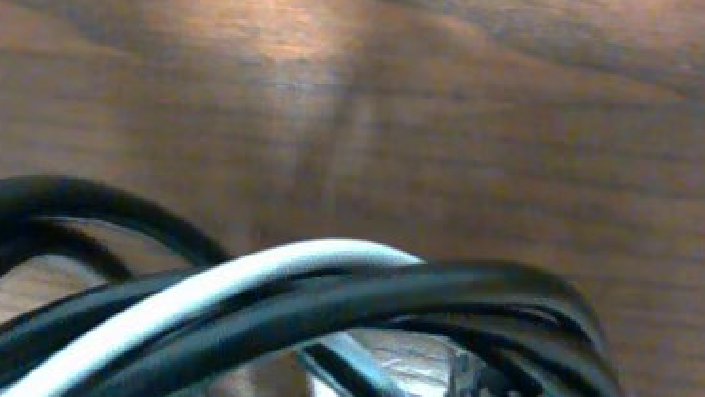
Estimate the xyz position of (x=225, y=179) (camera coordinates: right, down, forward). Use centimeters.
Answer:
(-2.6, -0.4, 12.2)

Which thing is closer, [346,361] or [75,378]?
[75,378]

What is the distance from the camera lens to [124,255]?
0.414ft

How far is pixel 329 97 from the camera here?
0.116 metres

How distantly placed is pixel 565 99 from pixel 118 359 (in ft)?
0.268

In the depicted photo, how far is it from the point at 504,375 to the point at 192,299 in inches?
1.71

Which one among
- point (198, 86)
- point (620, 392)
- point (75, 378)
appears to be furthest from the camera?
point (198, 86)

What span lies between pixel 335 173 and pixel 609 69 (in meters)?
0.051

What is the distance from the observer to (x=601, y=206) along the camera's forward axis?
107mm

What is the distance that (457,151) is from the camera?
4.40 inches

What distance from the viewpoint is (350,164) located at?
0.116 metres

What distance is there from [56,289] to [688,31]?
13.3cm

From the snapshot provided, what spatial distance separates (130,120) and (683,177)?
104 millimetres

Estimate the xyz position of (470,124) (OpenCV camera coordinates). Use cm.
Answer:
(2.1, -1.3, 11.1)

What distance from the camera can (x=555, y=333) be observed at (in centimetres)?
9.1

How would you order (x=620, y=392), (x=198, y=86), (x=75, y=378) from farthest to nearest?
1. (x=198, y=86)
2. (x=620, y=392)
3. (x=75, y=378)

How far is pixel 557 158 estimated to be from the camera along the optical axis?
0.108m

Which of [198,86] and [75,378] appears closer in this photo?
[75,378]

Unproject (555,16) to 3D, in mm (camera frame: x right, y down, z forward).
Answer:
(34, -31, 107)

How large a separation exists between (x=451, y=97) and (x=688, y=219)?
44mm

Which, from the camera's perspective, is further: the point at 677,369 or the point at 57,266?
the point at 57,266

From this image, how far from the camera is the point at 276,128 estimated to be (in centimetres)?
11.9

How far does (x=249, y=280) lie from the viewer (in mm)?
73
